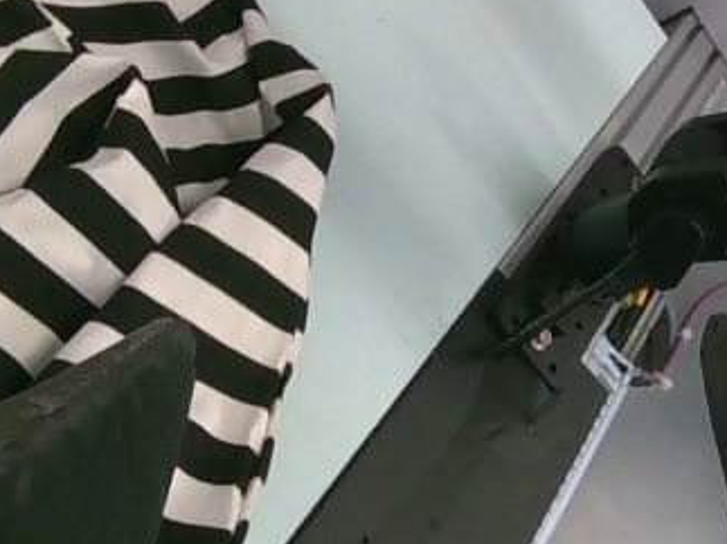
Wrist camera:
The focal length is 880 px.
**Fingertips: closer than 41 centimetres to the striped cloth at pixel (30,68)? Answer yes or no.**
Yes.

